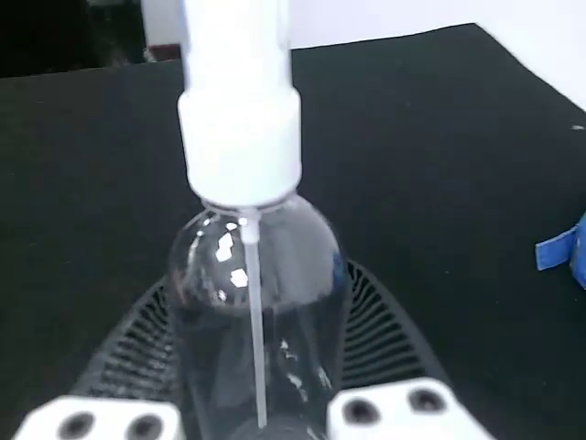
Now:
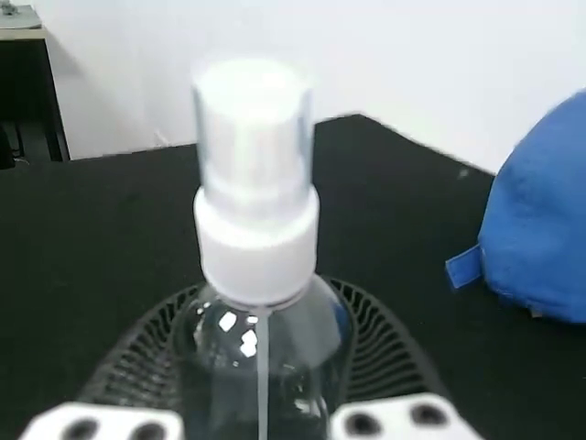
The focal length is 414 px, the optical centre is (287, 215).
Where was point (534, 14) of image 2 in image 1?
out of view
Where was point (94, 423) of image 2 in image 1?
on the gripper
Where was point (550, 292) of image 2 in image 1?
out of view
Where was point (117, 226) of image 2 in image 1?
hidden
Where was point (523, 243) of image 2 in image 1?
out of view
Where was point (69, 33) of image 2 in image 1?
out of view
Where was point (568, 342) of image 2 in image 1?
out of view
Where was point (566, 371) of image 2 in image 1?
out of view
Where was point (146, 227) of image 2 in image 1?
hidden
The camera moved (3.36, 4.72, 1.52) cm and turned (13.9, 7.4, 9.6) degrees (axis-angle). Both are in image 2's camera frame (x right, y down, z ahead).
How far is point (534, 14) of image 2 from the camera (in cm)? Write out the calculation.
Same point in image 1: out of view, so can't triangulate
Depth by eye ≈ 38.3 cm
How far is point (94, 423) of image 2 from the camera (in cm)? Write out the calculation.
Same point in image 1: it moves with the camera, so can't triangulate
Depth by eye ≈ 7.4 cm
